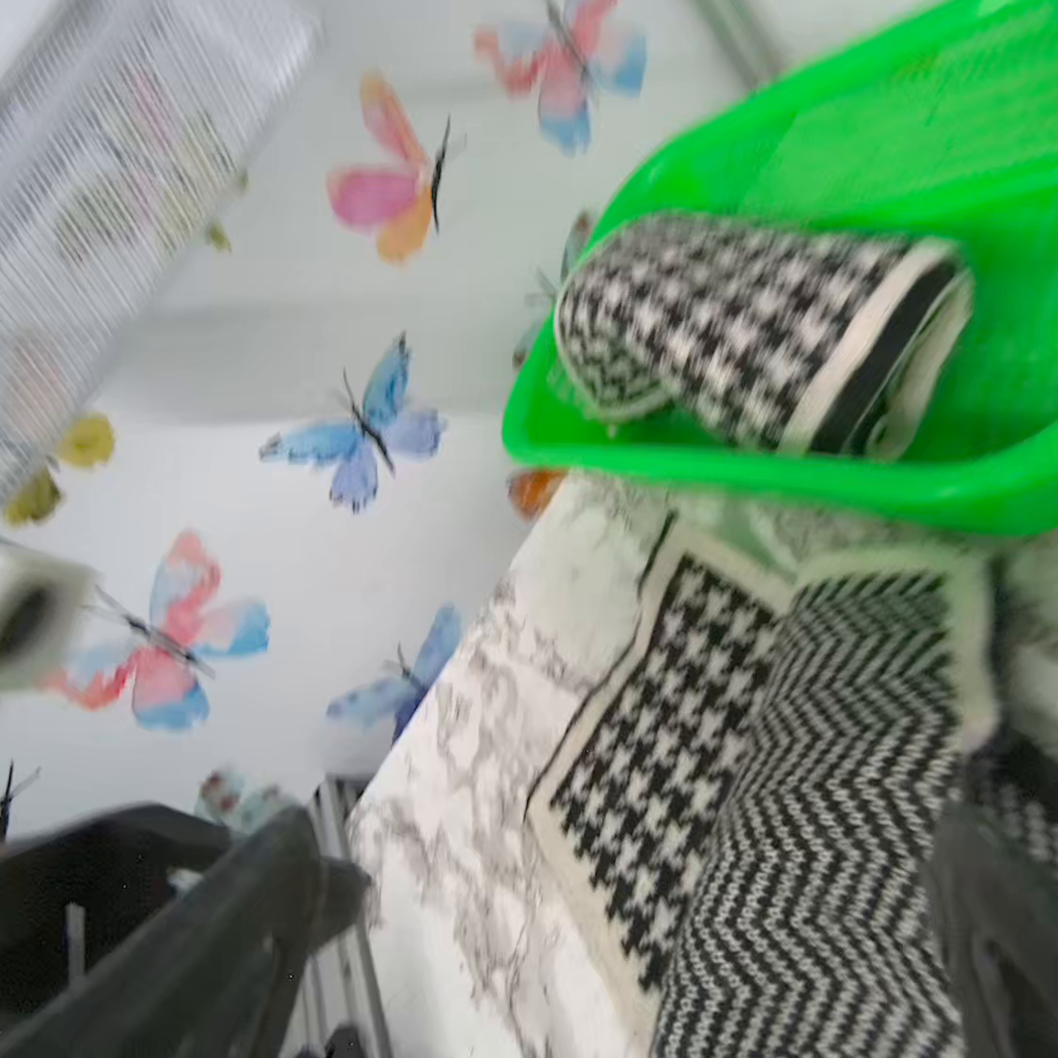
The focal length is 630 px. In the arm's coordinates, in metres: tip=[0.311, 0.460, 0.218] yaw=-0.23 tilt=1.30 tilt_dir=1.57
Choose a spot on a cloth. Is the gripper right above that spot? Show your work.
Cloth: at (793, 335)
Going straight down, the gripper lands at: (1001, 1002)
Error right in the picture ≈ 0.023 m, after correcting for the viewing angle (in raw pixels, the point is left of the landing spot)
Error up in the picture ≈ 0.225 m
Picture right, in the arm's axes = (cos(yaw), sin(yaw)) = (cos(-0.23), sin(-0.23)) = (0.974, -0.228)
Picture up, in the arm's axes = (-sin(yaw), cos(yaw)) = (0.228, 0.974)
Move = error right * picture right + error up * picture up = 0.023 * (0.974, -0.228) + 0.225 * (0.228, 0.974) = (0.074, 0.214) m
New position = tip + move = (0.311, 0.460) + (0.074, 0.214) = (0.385, 0.674) m
Distance to move = sqrt(0.074^2 + 0.214^2) = 0.226 m
Lined up (within 0.02 m)? 0.226 >= 0.02, so no
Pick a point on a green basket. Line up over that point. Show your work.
Green basket: at (1019, 128)
Going straight down, the gripper lands at: (1001, 1002)
Error right in the picture ≈ 0.154 m
Error up in the picture ≈ 0.332 m
Picture right, in the arm's axes = (cos(yaw), sin(yaw)) = (cos(-0.23), sin(-0.23)) = (0.974, -0.228)
Picture up, in the arm's axes = (-sin(yaw), cos(yaw)) = (0.228, 0.974)
Move = error right * picture right + error up * picture up = 0.154 * (0.974, -0.228) + 0.332 * (0.228, 0.974) = (0.226, 0.288) m
New position = tip + move = (0.311, 0.460) + (0.226, 0.288) = (0.537, 0.748) m
Distance to move = sqrt(0.226^2 + 0.288^2) = 0.366 m
Lined up already (within 0.02 m)? 0.366 >= 0.02, so no
